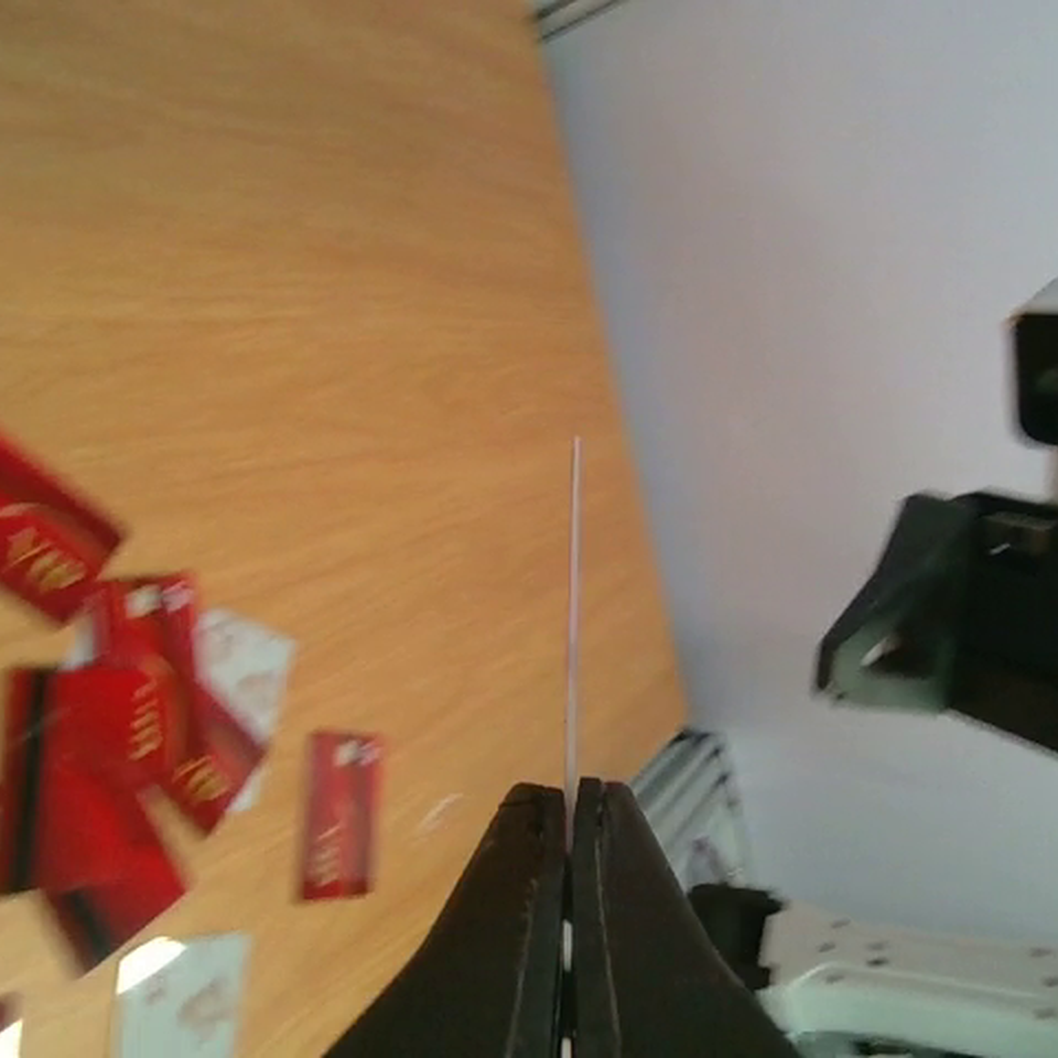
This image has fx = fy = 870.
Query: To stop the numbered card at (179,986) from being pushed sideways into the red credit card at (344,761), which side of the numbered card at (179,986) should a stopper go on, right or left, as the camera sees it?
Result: right
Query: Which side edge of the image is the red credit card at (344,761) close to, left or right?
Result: left
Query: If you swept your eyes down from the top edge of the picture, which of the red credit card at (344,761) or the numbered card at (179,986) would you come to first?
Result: the red credit card
